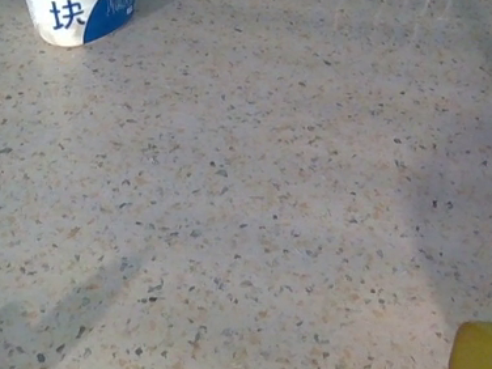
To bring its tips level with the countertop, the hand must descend 3.2 in.
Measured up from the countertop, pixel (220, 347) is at 0.0 in.
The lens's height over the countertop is 6.8 in.
